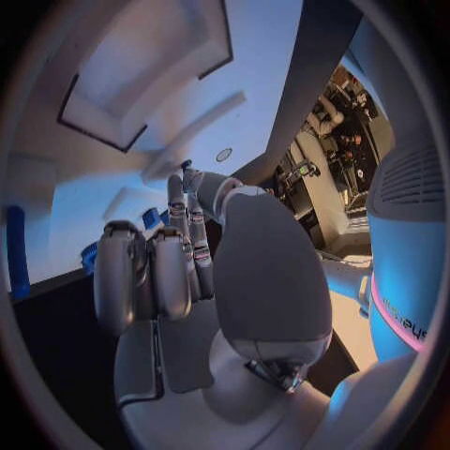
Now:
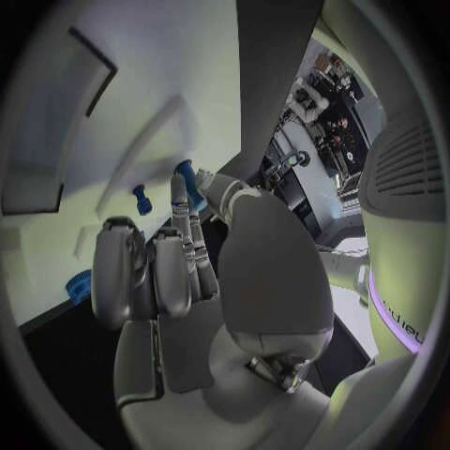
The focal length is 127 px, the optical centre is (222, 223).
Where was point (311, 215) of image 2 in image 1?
[317, 227]
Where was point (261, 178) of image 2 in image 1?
[275, 183]
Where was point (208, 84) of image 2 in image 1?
[261, 90]
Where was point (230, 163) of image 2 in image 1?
[253, 163]
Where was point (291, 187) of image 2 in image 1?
[299, 196]
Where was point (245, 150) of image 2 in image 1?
[269, 151]
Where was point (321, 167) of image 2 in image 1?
[330, 180]
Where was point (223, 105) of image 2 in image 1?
[265, 109]
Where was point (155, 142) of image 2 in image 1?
[214, 125]
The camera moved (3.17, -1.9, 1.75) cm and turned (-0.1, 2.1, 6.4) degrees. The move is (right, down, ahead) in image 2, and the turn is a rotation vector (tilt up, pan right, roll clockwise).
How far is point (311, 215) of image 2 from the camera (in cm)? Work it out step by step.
Same point in image 1: (317, 227)
Lens distortion: too large to triangulate
Depth ≈ 248.8 cm
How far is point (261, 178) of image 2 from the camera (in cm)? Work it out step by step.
Same point in image 1: (275, 183)
Lens distortion: too large to triangulate
Depth ≈ 55.3 cm
